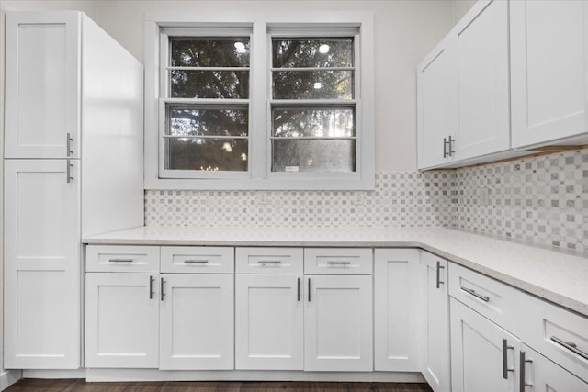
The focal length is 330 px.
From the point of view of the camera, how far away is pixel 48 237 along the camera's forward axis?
186 cm

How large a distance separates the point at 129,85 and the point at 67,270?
134 centimetres

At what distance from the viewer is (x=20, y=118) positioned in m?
1.85

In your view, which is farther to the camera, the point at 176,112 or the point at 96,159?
the point at 176,112

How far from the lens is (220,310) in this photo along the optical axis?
6.23ft

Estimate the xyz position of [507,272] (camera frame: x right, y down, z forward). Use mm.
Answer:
(742, 265, 1139)

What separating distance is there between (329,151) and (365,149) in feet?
0.94

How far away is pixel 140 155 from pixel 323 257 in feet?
5.46

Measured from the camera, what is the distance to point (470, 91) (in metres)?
1.77

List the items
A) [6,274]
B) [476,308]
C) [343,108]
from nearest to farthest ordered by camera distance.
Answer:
[476,308] < [6,274] < [343,108]

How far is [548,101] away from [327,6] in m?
1.96

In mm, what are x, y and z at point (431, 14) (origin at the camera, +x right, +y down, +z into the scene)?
(1102, -1459, 2629)

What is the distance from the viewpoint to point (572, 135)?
1.13m

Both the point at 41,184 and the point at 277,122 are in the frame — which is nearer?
the point at 41,184

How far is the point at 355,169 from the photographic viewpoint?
2.67m

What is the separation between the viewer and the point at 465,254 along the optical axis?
1474mm

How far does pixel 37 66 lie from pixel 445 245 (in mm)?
2464

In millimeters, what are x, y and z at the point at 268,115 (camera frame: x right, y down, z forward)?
(-202, -646, 2617)

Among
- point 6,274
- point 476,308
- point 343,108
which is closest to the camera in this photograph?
point 476,308

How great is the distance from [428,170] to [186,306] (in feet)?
6.55

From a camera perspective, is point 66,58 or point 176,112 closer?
point 66,58

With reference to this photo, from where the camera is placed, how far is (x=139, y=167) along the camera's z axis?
8.35ft

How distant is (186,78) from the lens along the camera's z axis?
2742mm
